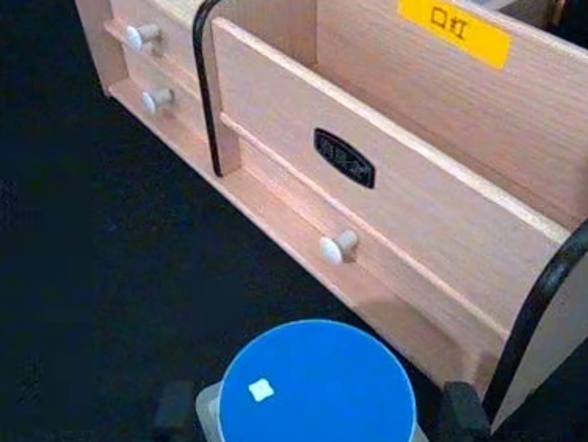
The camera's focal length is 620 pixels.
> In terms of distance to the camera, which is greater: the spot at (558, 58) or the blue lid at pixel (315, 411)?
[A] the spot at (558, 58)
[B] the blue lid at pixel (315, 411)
A
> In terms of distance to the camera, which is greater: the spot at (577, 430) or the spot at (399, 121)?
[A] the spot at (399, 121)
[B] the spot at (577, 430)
A
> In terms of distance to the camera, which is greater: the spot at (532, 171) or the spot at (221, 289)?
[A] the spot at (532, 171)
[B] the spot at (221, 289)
B
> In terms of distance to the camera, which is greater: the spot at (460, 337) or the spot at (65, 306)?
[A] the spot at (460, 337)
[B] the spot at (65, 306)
B
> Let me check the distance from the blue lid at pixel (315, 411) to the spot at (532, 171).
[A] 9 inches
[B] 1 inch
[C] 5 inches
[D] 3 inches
C
